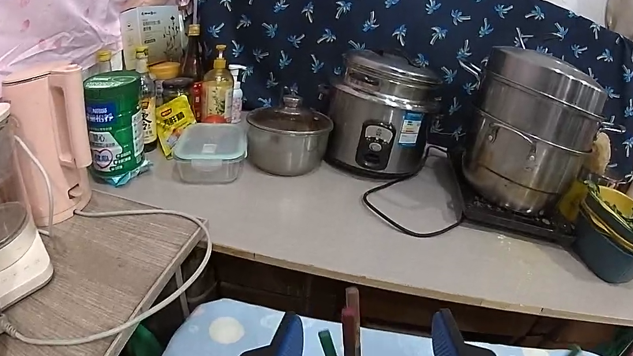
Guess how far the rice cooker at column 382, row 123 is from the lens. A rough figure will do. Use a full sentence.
The rice cooker at column 382, row 123 has a depth from the camera of 71 cm.
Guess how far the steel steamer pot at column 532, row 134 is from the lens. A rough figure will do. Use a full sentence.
The steel steamer pot at column 532, row 134 has a depth from the camera of 60 cm.
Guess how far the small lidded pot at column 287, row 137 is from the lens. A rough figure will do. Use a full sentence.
The small lidded pot at column 287, row 137 has a depth from the camera of 68 cm.
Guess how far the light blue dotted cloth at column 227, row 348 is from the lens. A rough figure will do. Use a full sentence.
The light blue dotted cloth at column 227, row 348 has a depth from the camera of 41 cm.
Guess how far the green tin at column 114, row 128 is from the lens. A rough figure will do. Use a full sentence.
The green tin at column 114, row 128 has a depth from the camera of 51 cm.
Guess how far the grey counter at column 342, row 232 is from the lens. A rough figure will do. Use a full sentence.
The grey counter at column 342, row 232 has a depth from the camera of 60 cm.
